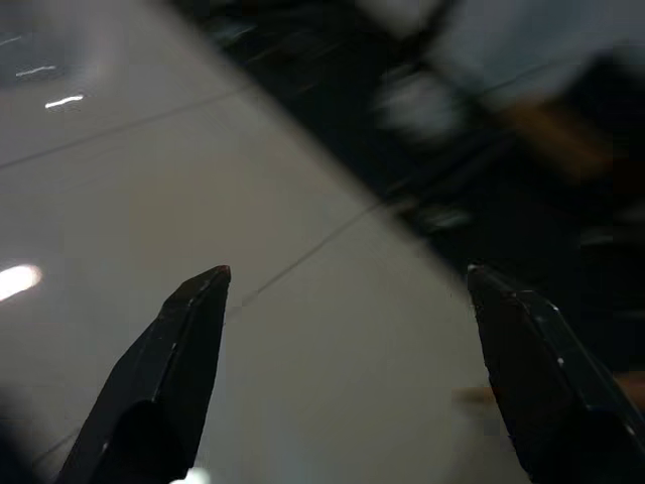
Q1. Are the camera and point (499,336) separated by more than 2.4 inches?
[A] No
[B] Yes
A1. [B]

Q2. Depth of point (197,430) from the viewer?
[A] 2 inches
[B] 3 inches
[C] 1 inch
[D] 5 inches
A2. [B]

Q3. I need to know which is nearer the camera, point (211,378) or point (147,401).
[A] point (211,378)
[B] point (147,401)
A3. [B]

Q4. Let me know the depth of point (165,358).
[A] 6 inches
[B] 3 inches
A4. [B]

Q5. Find the depth of point (167,378). Roughly is fine.
A5. 3 inches

Q6. Not the pixel distance, the real one: how far is point (614,456) from point (197,430)?
[A] 23 inches
[B] 12 inches
[C] 3 inches
[D] 6 inches
A6. [C]

